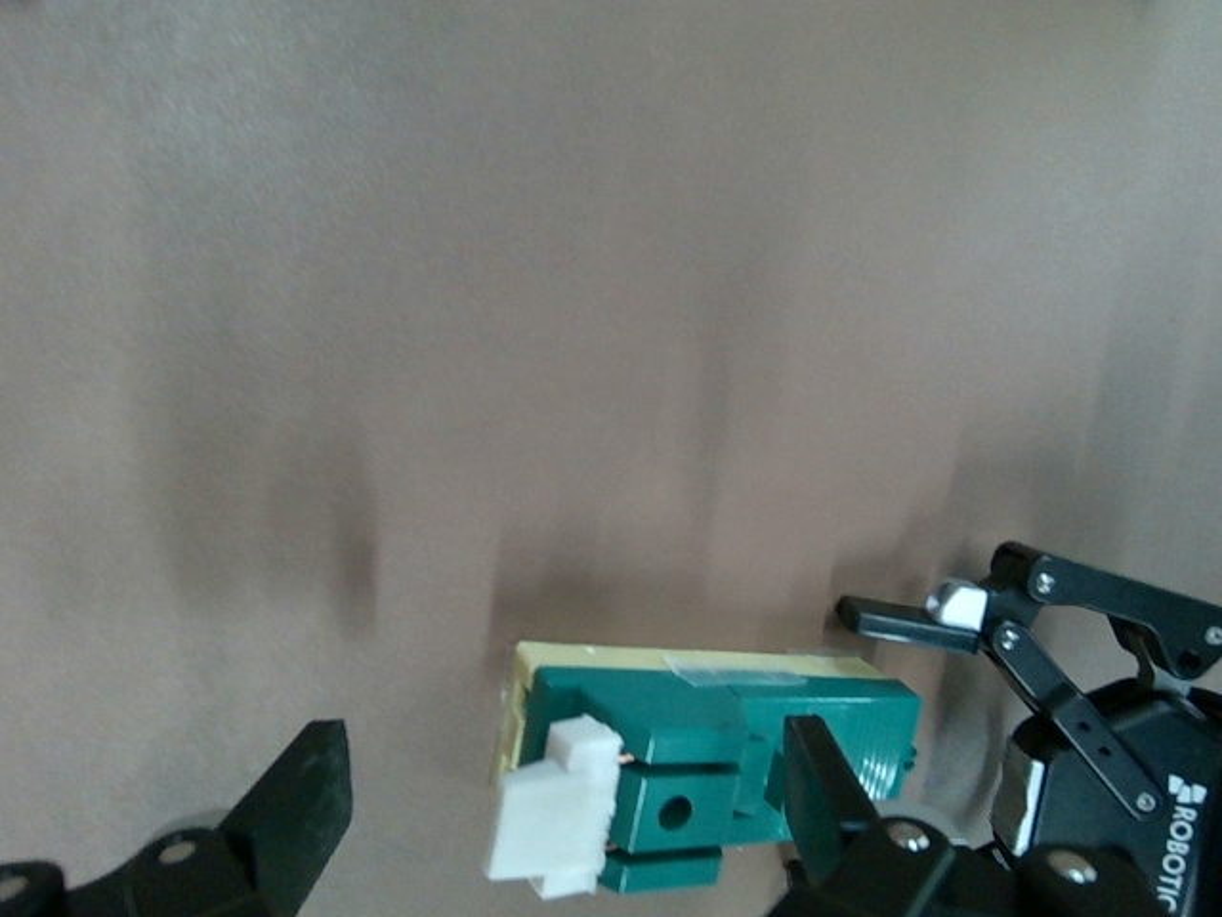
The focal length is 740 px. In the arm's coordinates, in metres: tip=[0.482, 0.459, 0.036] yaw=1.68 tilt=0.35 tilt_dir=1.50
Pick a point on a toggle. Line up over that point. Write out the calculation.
Toggle: pixel (552, 805)
Where the gripper would land: (566, 730)
Error right in the image: about -0.005 m
Error up in the image: about -0.011 m
Image right, in the arm's axes = (cos(yaw), sin(yaw)) = (cos(1.68), sin(1.68)) = (-0.109, 0.994)
Image up, in the arm's axes = (-sin(yaw), cos(yaw)) = (-0.994, -0.109)
Move = error right * image right + error up * image up = -0.005 * (-0.109, 0.994) + (-0.011) * (-0.994, -0.109) = (0.011, -0.004) m
Target = tip + move = (0.482, 0.459) + (0.011, -0.004) = (0.493, 0.455) m
Distance to move = sqrt(0.011^2 + (-0.004)^2) = 0.012 m
Lined up already (within 0.02 m)? 0.012 < 0.02, so yes
